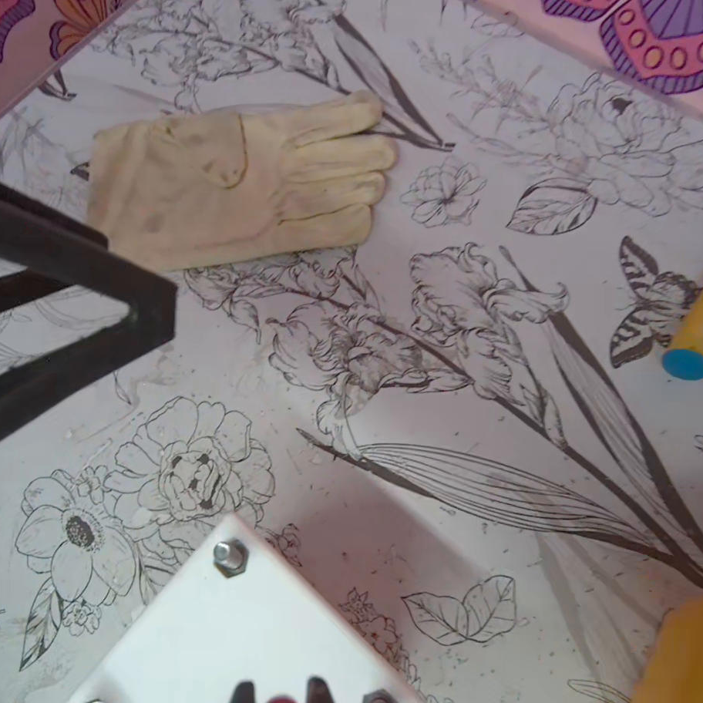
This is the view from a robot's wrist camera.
the cream glove span: 240 mm
deeper object, the screw seen at 232,555 vs the cream glove: the cream glove
